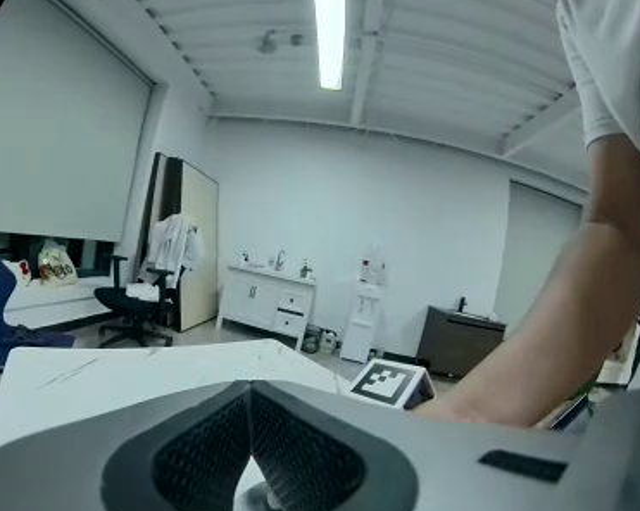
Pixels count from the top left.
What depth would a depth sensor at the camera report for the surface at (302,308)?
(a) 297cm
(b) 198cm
a
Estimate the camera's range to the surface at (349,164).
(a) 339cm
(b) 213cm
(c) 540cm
a
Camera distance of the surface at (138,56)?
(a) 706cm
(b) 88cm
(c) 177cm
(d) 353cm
c
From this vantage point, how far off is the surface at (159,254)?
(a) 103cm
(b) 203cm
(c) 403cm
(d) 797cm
b
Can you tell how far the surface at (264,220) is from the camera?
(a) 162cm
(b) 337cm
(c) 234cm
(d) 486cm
b
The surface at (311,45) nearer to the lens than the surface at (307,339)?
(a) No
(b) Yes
b
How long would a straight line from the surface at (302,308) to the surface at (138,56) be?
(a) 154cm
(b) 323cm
b
